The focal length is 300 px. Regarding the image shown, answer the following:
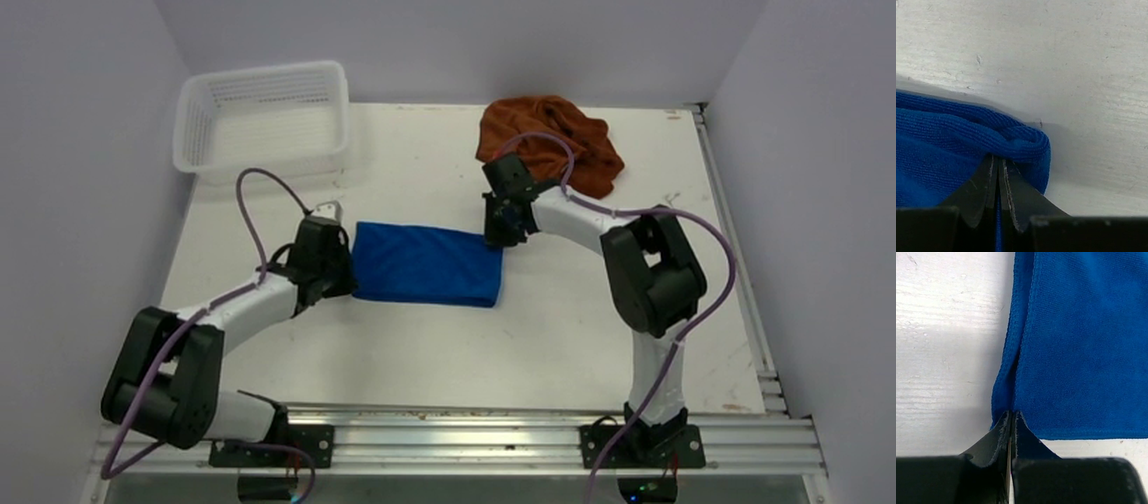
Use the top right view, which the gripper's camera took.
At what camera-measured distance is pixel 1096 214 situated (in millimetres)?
165

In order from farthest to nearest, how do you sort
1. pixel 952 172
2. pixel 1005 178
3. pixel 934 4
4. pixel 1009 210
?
pixel 952 172 → pixel 934 4 → pixel 1005 178 → pixel 1009 210

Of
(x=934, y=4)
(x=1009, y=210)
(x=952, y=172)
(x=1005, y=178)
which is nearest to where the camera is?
(x=1009, y=210)

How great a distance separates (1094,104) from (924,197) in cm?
10.1

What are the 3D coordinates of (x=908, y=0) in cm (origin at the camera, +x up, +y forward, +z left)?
(5.6, 12.8, 5.1)

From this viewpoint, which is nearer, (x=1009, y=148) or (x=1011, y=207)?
(x=1011, y=207)

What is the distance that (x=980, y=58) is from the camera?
136mm

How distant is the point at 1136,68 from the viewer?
13.0 centimetres

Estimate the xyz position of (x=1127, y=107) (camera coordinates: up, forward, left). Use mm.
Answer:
(8, 137, -47)

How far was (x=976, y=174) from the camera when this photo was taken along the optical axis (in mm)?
112

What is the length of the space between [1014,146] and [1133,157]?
59 mm

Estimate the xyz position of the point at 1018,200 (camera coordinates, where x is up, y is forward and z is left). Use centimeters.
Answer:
(-2.2, 8.7, 0.1)

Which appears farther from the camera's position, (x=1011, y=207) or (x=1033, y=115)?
(x=1033, y=115)

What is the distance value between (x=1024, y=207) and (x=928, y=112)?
0.084 meters

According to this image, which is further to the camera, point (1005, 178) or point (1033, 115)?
point (1033, 115)

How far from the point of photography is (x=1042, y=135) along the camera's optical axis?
14.1 cm

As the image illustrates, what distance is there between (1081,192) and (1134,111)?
5.1 centimetres

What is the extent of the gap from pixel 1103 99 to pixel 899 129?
3.91 inches

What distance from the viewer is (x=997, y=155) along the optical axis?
0.135m

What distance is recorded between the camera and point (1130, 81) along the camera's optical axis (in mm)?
132

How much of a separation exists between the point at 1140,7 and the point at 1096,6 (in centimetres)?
1.7

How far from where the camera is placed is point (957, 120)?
5.43 inches

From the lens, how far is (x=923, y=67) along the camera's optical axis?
14.1 cm
